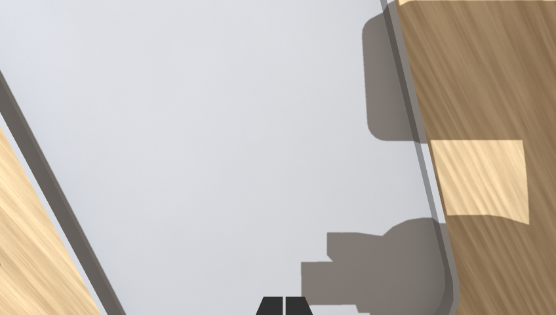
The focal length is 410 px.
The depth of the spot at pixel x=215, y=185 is 6 in.
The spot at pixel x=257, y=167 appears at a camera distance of 6 in.
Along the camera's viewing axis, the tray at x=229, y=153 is 6 in out.
